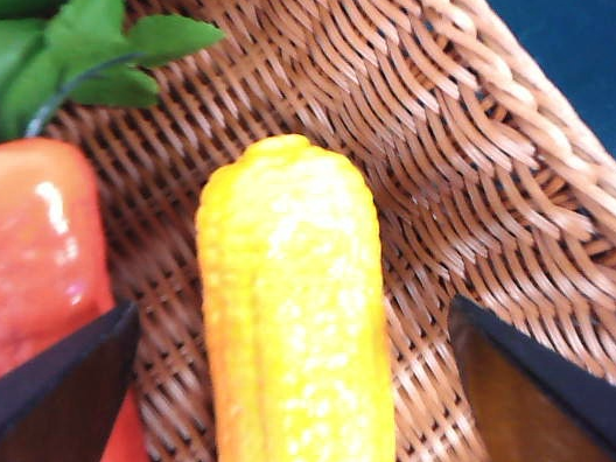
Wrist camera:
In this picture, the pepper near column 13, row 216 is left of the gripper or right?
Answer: Left for the pepper near column 13, row 216.
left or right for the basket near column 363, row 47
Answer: For the basket near column 363, row 47, it's right.
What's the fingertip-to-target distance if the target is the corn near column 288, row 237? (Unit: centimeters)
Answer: My estimate: 1.8 cm.
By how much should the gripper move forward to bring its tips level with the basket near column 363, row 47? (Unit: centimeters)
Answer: Approximately 5.4 cm.
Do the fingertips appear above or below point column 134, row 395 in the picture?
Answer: The fingertips appear above point column 134, row 395 in the picture.
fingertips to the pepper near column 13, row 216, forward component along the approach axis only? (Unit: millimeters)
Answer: Something like 12 mm.
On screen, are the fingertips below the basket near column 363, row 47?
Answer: Yes.
